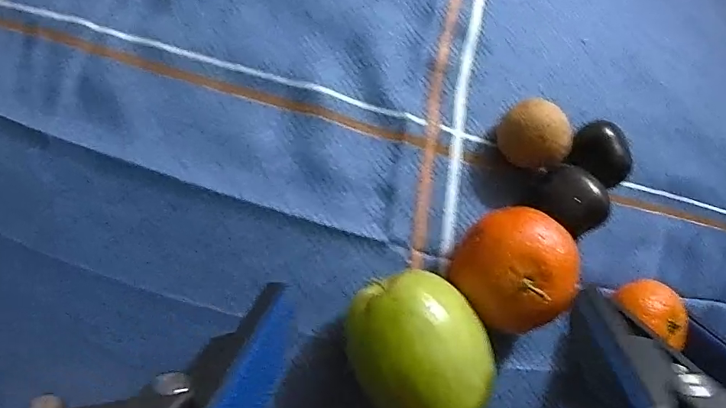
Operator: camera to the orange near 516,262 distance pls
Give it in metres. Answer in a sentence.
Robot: Along the camera's viewing axis, the orange near 516,262 is 0.129 metres out.
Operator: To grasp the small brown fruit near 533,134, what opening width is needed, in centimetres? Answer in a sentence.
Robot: The small brown fruit near 533,134 is approximately 2.7 centimetres in width.
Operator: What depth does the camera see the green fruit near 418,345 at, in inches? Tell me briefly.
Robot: The green fruit near 418,345 sits 4.4 inches from the camera.
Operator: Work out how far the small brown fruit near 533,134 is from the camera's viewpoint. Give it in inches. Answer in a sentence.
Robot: In this image, the depth of the small brown fruit near 533,134 is roughly 6.1 inches.
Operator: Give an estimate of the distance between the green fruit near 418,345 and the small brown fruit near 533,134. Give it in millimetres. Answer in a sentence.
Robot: In the real scene, the green fruit near 418,345 and the small brown fruit near 533,134 are separated by 80 millimetres, point to point.
